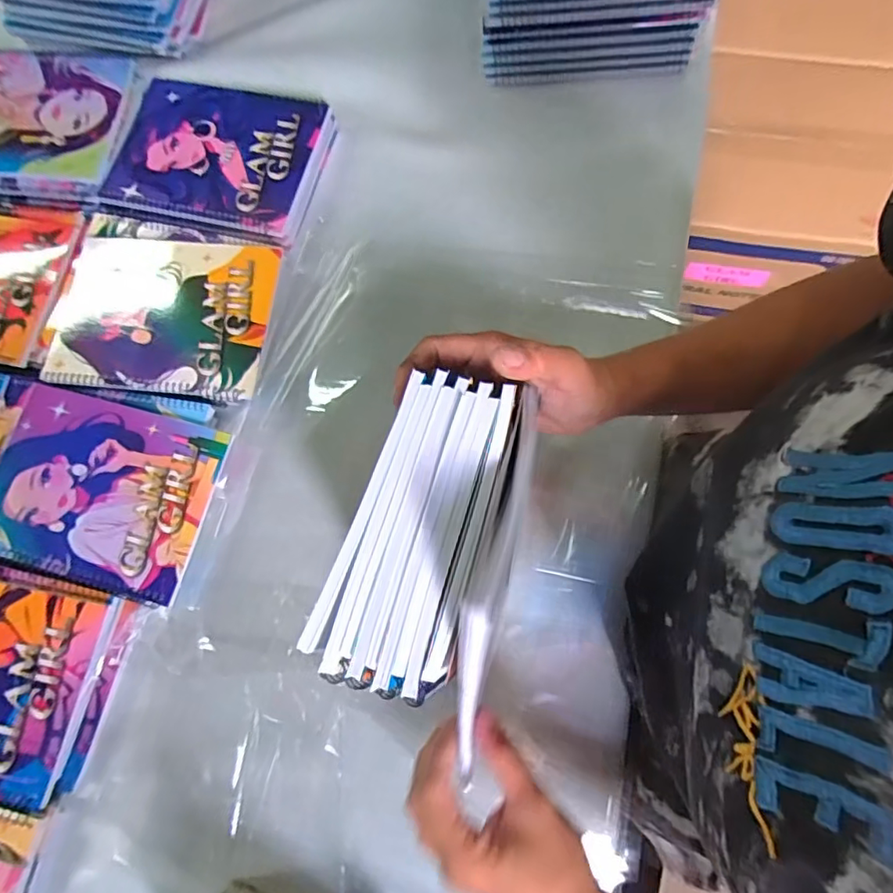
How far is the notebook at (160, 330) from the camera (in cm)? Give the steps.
Endpoints: (54, 322), (269, 322)
Physical size ≈ 19.6 cm
Size in the image = 269 - 54 = 215 px
Focal length ≈ 560 px
Distance = focal length * physical size / size in the image = 560 * 19.6 / 215 = 51.1 cm
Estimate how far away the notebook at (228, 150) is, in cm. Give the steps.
Endpoints: (125, 137), (307, 174)
Physical size ≈ 18.3 cm
Size in the image = sqrt((307 - 125)^2 + (174 - 137)^2) = 186 px
Distance = focal length * physical size / size in the image = 560 * 18.3 / 186 = 55.1 cm
